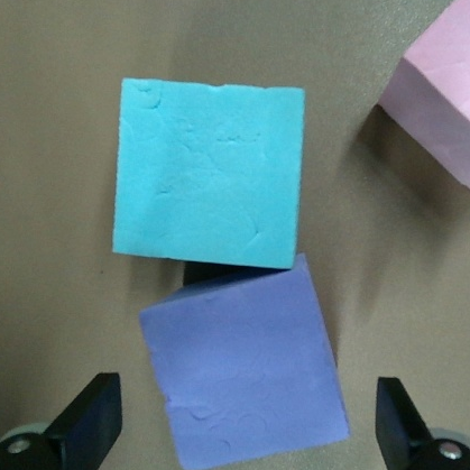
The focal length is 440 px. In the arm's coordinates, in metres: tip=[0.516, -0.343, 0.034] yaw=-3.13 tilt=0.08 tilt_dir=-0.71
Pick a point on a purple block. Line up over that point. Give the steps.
Purple block: pixel (246, 370)
Spot straight below the gripper: (249, 399)
Gap right in the picture ≈ 0.001 m
Gap up in the picture ≈ 0.017 m
Picture right, in the arm's axes = (cos(yaw), sin(yaw)) = (cos(-3.13), sin(-3.13)) = (-1.000, -0.012)
Picture up, in the arm's axes = (-sin(yaw), cos(yaw)) = (0.012, -1.000)
Move = gap right × picture right + gap up × picture up = 0.001 × (-1.000, -0.012) + 0.017 × (0.012, -1.000) = (-0.001, -0.017) m
Target = tip + move = (0.516, -0.343) + (-0.001, -0.017) = (0.515, -0.360) m
Length of the move = √((-0.001)² + (-0.017)²) = 0.017 m
Already lined up (within 0.02 m)? 0.017 < 0.02, so yes
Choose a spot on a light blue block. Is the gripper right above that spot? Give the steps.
Light blue block: pixel (209, 174)
Spot straight below the gripper: (249, 399)
Gap right in the picture ≈ -0.009 m
Gap up in the picture ≈ 0.083 m
Picture right, in the arm's axes = (cos(yaw), sin(yaw)) = (cos(-3.13), sin(-3.13)) = (-1.000, -0.012)
Picture up, in the arm's axes = (-sin(yaw), cos(yaw)) = (0.012, -1.000)
Move = gap right × picture right + gap up × picture up = -0.009 × (-1.000, -0.012) + 0.083 × (0.012, -1.000) = (0.010, -0.083) m
Target = tip + move = (0.516, -0.343) + (0.010, -0.083) = (0.526, -0.426) m
Length of the move = √(0.010² + (-0.083)²) = 0.084 m
Lined up (within 0.02 m)? 0.084 ≥ 0.02, so no
